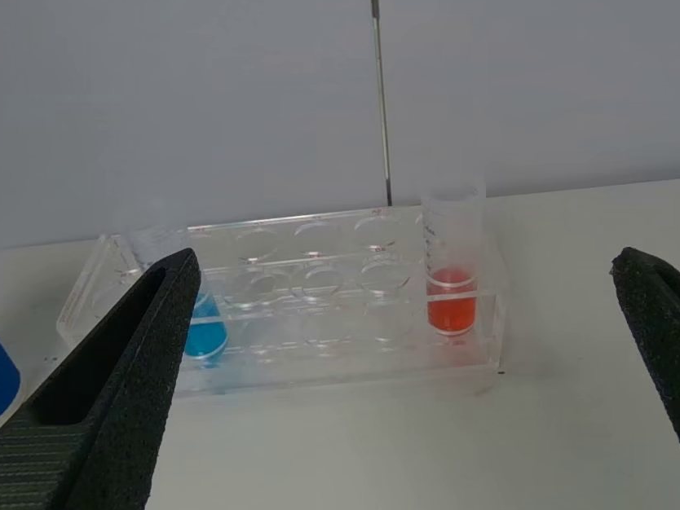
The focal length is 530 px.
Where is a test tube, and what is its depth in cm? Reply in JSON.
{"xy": [450, 280], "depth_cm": 27.3}
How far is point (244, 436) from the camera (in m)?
0.313
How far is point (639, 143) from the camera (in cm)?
43.0
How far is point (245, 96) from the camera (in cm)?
38.4
